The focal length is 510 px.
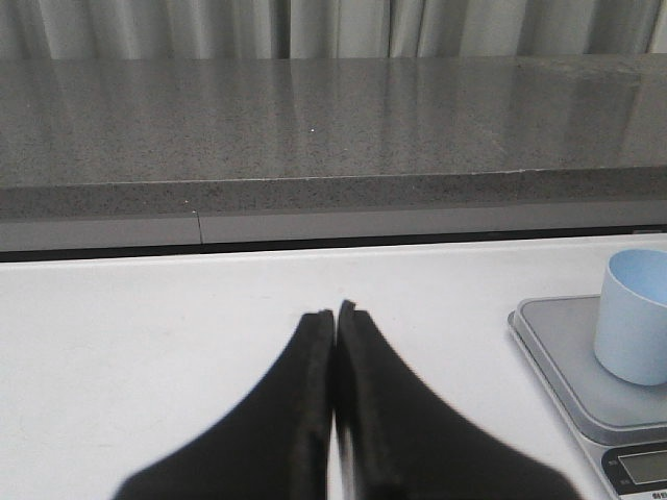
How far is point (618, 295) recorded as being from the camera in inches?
14.35

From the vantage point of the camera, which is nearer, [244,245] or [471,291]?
[471,291]

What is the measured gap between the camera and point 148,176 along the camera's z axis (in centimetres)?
57.1

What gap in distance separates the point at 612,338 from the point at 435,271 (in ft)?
0.716

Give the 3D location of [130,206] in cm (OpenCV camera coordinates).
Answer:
(-22.5, -2.2, 56.9)

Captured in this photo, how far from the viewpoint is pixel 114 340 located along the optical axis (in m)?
0.478

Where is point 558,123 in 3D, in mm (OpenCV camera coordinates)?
(317, -147, 730)

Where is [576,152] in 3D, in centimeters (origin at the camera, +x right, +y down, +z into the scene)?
(29.9, -9.2, 63.5)

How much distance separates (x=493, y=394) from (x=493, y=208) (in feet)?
0.845

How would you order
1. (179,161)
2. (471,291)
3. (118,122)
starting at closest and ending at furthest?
1. (471,291)
2. (179,161)
3. (118,122)

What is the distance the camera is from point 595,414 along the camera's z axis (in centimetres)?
36.7

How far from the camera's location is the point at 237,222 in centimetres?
59.2

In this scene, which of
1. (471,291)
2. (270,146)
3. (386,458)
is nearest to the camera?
(386,458)

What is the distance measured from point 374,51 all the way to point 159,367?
873 mm

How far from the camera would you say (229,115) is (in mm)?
765

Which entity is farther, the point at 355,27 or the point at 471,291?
the point at 355,27

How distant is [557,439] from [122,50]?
1.070 meters

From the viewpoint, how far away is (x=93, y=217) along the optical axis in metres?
0.572

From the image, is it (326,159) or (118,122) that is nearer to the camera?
(326,159)

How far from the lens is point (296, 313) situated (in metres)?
0.514

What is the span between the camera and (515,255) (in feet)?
1.988

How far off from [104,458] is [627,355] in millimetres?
386

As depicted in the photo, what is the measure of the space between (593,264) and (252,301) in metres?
0.389
